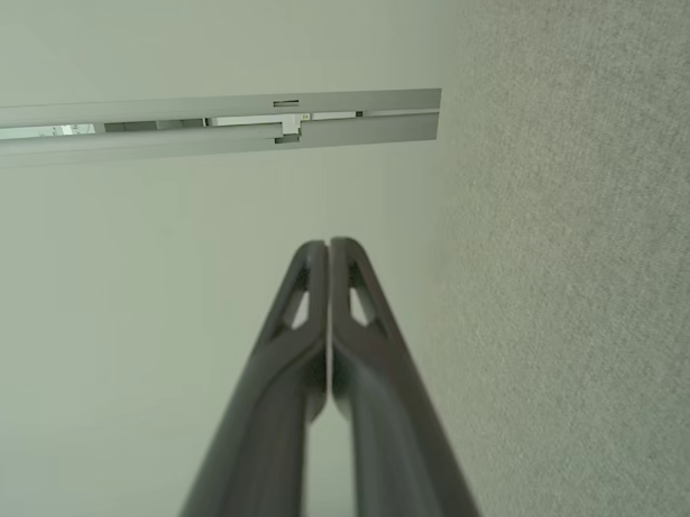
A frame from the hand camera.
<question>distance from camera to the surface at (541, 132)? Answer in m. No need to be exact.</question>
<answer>0.27 metres.</answer>
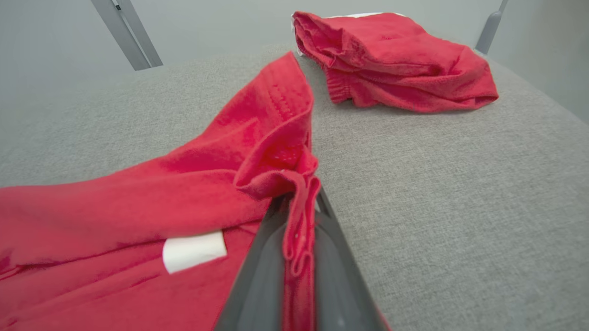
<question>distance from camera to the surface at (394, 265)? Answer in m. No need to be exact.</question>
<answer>0.13 metres.</answer>
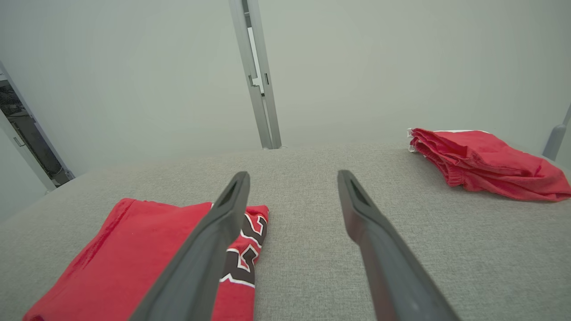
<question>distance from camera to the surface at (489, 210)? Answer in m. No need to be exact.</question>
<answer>0.25 metres.</answer>
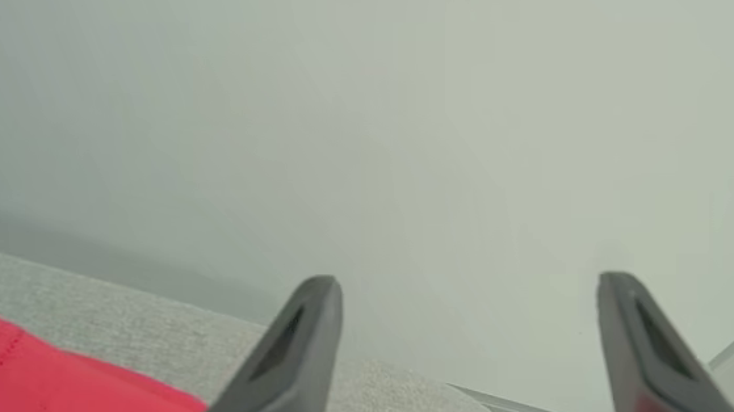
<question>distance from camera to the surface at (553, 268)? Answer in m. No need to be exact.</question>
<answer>0.63 metres.</answer>
